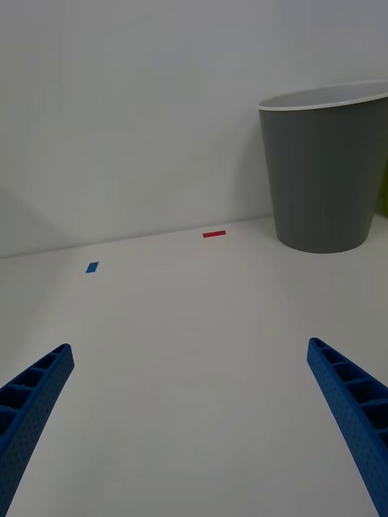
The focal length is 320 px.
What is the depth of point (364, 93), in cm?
50.2
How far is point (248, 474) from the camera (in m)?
0.249
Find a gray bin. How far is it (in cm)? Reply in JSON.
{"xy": [326, 164], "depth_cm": 43.1}
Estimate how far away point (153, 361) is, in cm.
37.3
